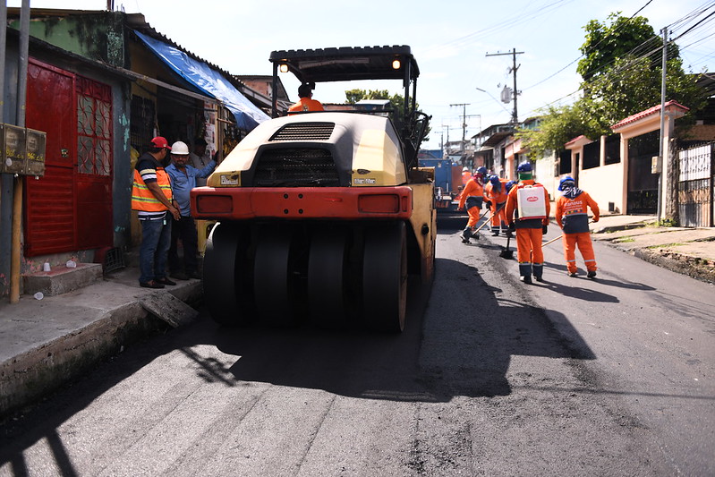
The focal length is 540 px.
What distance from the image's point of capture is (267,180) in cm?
450

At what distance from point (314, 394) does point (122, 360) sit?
1.74 meters

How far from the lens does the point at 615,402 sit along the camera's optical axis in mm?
3291

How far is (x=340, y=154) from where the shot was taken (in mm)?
4367

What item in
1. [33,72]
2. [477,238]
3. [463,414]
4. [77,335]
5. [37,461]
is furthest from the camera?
[477,238]

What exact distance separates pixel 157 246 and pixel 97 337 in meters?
1.78

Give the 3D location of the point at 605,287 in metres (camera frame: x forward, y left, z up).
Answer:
(7.04, -3.24, -0.64)

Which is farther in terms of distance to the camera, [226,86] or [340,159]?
[226,86]

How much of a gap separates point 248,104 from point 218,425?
742 centimetres

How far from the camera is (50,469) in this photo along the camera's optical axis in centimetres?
256

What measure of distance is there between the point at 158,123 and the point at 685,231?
1118 cm

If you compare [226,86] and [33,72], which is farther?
[226,86]

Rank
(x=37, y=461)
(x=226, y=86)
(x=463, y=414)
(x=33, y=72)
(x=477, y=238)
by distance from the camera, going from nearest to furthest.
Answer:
(x=37, y=461) < (x=463, y=414) < (x=33, y=72) < (x=226, y=86) < (x=477, y=238)

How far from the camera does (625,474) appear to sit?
2.48m

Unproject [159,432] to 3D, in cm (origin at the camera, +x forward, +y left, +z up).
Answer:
(292, 107, -105)

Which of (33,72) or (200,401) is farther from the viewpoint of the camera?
(33,72)

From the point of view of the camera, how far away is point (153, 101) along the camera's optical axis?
8.34 metres

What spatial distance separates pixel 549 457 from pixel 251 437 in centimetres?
151

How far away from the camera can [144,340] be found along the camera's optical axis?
4805 millimetres

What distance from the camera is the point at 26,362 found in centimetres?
341

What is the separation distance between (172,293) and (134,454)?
3065mm

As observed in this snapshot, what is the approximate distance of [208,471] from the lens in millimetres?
2512

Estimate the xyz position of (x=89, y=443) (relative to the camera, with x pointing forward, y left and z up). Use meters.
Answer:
(2.81, 1.40, -1.07)
